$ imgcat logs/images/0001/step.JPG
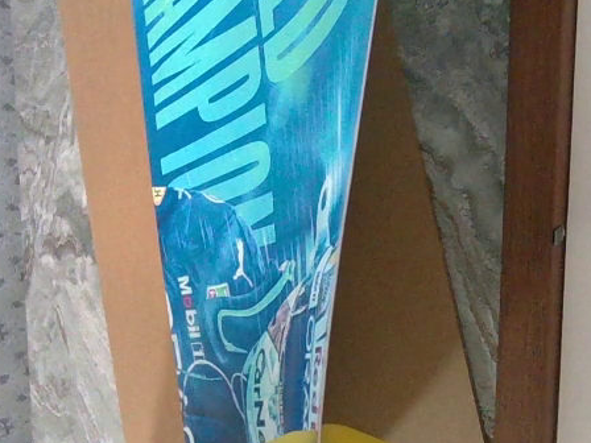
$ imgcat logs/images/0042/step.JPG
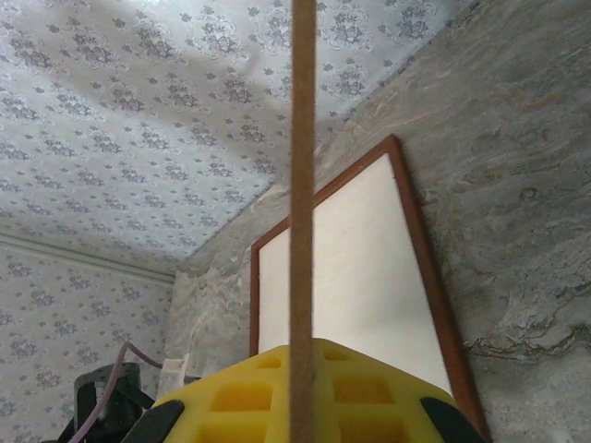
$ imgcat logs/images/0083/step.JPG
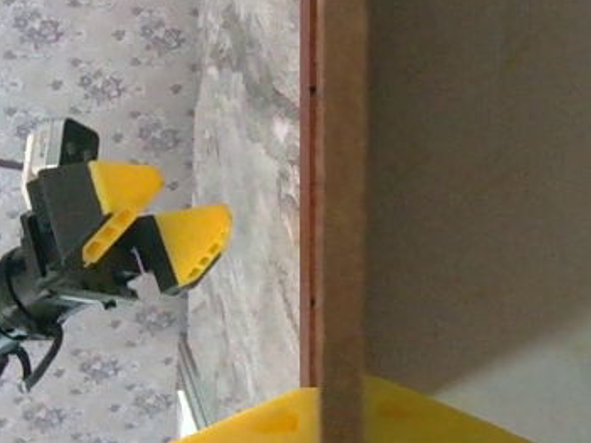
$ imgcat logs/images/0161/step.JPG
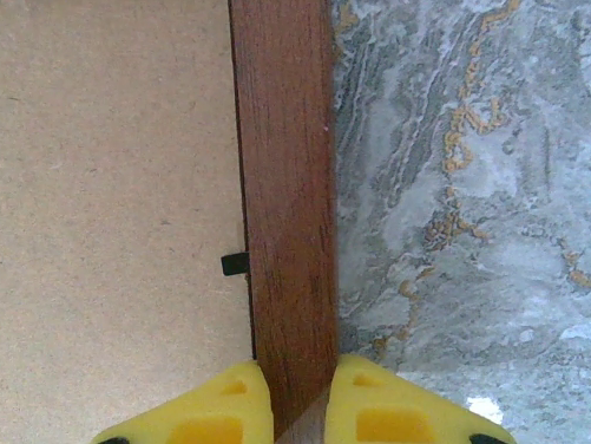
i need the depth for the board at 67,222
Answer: ~10.2 centimeters
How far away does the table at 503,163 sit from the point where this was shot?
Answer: ~8.7 centimeters
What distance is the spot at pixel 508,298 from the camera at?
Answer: ~9.4 centimeters
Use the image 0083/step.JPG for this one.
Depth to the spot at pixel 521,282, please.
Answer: ~20.7 centimeters
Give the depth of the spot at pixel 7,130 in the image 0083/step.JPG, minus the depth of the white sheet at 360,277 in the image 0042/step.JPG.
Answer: 26.5 centimeters
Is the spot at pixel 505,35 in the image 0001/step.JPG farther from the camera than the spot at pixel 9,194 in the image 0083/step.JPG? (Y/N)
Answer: N
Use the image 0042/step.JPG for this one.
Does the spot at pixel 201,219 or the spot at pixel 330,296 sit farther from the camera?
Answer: the spot at pixel 201,219
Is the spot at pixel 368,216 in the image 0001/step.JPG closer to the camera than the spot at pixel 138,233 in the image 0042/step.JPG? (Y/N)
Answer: Y
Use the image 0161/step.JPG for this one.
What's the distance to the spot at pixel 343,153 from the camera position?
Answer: ~9.1 centimeters
